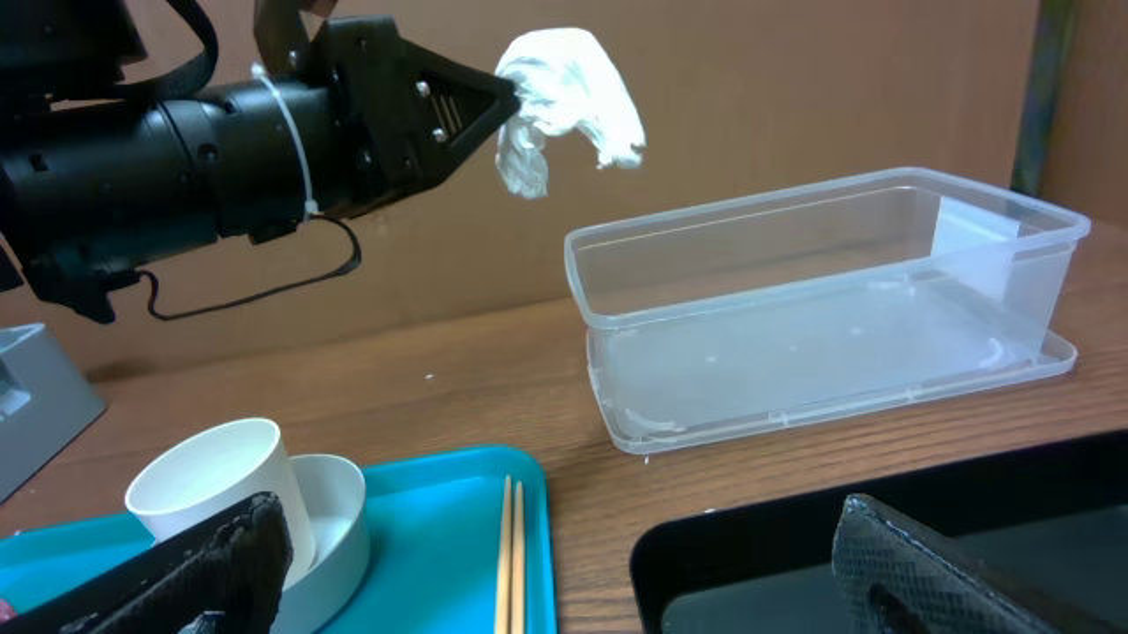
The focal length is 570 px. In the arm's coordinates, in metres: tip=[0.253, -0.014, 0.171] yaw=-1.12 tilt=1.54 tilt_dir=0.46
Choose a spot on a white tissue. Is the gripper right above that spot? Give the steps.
White tissue: pixel (557, 67)
Spot straight below the gripper: below the image
Offset right in the image ≈ 0.008 m
Offset up in the image ≈ 0.234 m
Image right, in the arm's axes = (cos(yaw), sin(yaw)) = (cos(-1.12), sin(-1.12)) = (0.436, -0.900)
Image up, in the arm's axes = (-sin(yaw), cos(yaw)) = (0.900, 0.436)
Move = offset right × image right + offset up × image up = 0.008 × (0.436, -0.900) + 0.234 × (0.900, 0.436) = (0.214, 0.095) m
New position = tip + move = (0.253, -0.014) + (0.214, 0.095) = (0.467, 0.081) m
Length of the move = √(0.214² + 0.095²) = 0.234 m
Lined up (within 0.02 m)? 0.234 ≥ 0.02, so no
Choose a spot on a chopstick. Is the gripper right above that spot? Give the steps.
Chopstick: pixel (512, 555)
Spot straight below the gripper: below the image
Offset right in the image ≈ -0.060 m
Offset up in the image ≈ 0.156 m
Image right, in the arm's axes = (cos(yaw), sin(yaw)) = (cos(-1.12), sin(-1.12)) = (0.436, -0.900)
Image up, in the arm's axes = (-sin(yaw), cos(yaw)) = (0.900, 0.436)
Move = offset right × image right + offset up × image up = -0.060 × (0.436, -0.900) + 0.156 × (0.900, 0.436) = (0.114, 0.122) m
New position = tip + move = (0.253, -0.014) + (0.114, 0.122) = (0.367, 0.108) m
Length of the move = √(0.114² + 0.122²) = 0.167 m
Lined up (within 0.02 m)? 0.167 ≥ 0.02, so no
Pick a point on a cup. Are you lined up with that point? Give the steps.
Cup: pixel (230, 464)
Spot straight below the gripper: below the image
Offset right in the image ≈ -0.204 m
Offset up in the image ≈ 0.172 m
Image right, in the arm's axes = (cos(yaw), sin(yaw)) = (cos(-1.12), sin(-1.12)) = (0.436, -0.900)
Image up, in the arm's axes = (-sin(yaw), cos(yaw)) = (0.900, 0.436)
Move = offset right × image right + offset up × image up = -0.204 × (0.436, -0.900) + 0.172 × (0.900, 0.436) = (0.066, 0.259) m
New position = tip + move = (0.253, -0.014) + (0.066, 0.259) = (0.319, 0.245) m
Length of the move = √(0.066² + 0.259²) = 0.267 m
Lined up (within 0.02 m)? 0.267 ≥ 0.02, so no
